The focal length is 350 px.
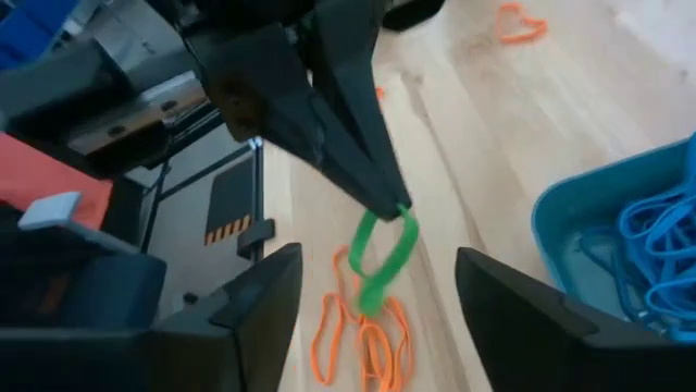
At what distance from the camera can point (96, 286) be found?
3.740 ft

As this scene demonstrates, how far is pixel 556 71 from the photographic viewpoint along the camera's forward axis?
1.089 feet

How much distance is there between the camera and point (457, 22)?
1.432 feet

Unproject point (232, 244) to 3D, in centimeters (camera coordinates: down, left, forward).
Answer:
(22.7, 57.0, 172.6)

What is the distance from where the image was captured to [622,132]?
275 millimetres

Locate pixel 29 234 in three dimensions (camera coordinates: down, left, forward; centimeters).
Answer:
(11.1, 96.6, 105.8)

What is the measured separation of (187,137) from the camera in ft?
2.09

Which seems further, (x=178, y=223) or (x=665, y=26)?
(x=178, y=223)

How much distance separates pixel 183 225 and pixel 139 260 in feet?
3.21

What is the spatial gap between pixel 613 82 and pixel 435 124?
0.16 meters

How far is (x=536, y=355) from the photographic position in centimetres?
6.7

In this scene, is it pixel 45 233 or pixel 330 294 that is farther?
pixel 45 233

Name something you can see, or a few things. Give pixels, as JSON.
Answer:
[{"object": "band", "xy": [381, 256]}]

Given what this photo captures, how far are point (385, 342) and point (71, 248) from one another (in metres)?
1.28

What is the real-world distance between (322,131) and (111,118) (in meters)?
0.07

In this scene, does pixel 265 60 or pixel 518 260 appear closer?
pixel 265 60

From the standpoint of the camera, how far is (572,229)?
24.8 cm

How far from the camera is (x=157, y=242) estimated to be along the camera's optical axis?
2.08 meters
